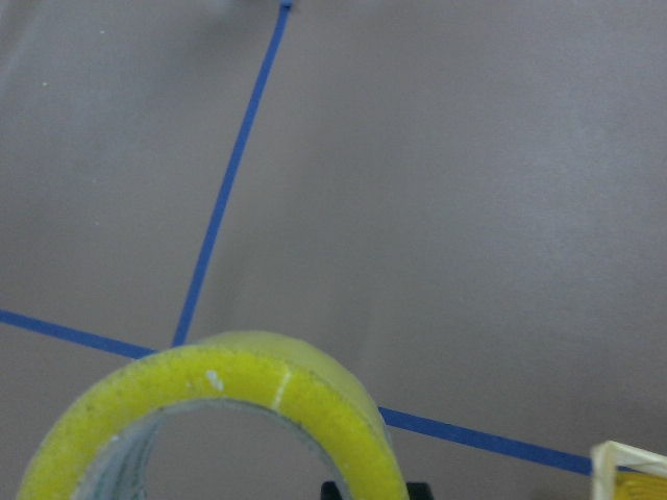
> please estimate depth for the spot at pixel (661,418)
The distance between the lens and the spot at pixel (661,418) is 28.7 cm.
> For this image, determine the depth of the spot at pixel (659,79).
In camera coordinates, the spot at pixel (659,79) has a depth of 38.1 cm.
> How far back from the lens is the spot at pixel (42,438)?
The estimated depth of the spot at pixel (42,438) from the camera is 36.6 cm.
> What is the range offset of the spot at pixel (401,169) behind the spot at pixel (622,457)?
The spot at pixel (401,169) sits deeper in the scene than the spot at pixel (622,457), by 11.5 cm.
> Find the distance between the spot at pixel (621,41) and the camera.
The photo places the spot at pixel (621,41) at a depth of 40.3 cm.
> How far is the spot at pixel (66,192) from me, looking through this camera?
The distance between the lens and the spot at pixel (66,192) is 47.0 cm.
